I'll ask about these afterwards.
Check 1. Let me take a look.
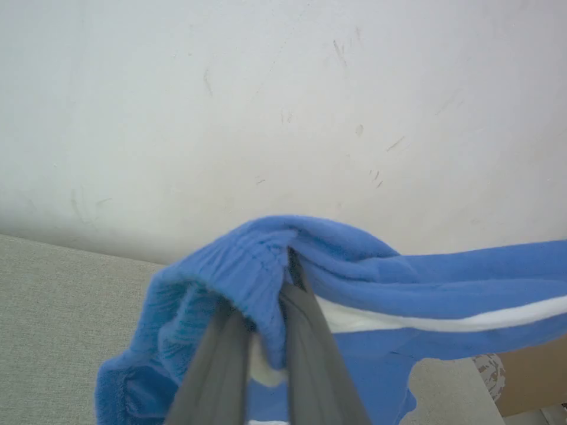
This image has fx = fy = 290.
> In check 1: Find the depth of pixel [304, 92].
33.4 cm
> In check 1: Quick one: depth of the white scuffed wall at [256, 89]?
32.7 cm
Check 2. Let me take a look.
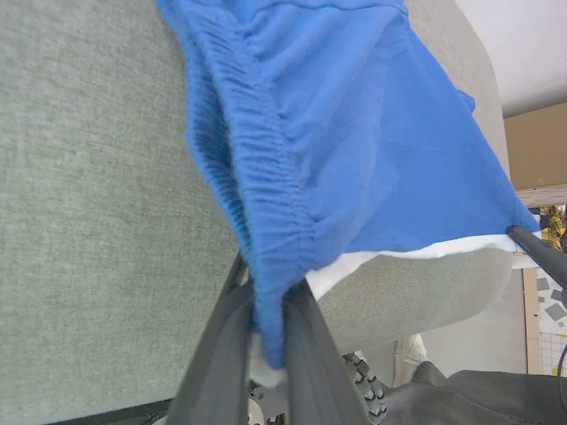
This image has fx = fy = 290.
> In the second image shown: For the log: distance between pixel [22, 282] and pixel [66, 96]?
6.7 cm
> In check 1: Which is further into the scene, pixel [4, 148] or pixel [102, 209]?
pixel [102, 209]
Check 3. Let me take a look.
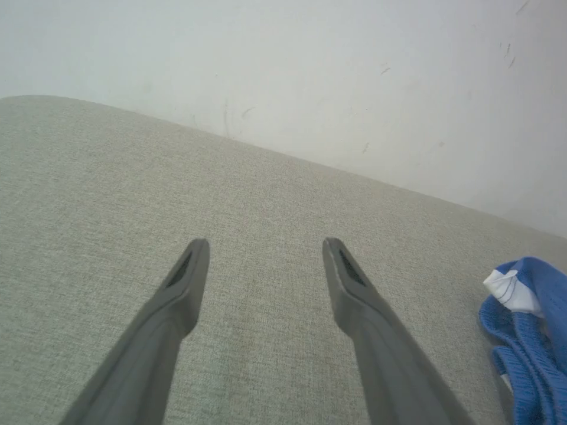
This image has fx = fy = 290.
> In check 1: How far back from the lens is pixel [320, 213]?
48.3 cm
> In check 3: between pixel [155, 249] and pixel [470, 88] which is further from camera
pixel [470, 88]
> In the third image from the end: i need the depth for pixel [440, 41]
31.0 cm
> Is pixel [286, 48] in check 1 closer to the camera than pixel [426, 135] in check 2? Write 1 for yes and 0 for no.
0
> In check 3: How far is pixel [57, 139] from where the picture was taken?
28.6 cm
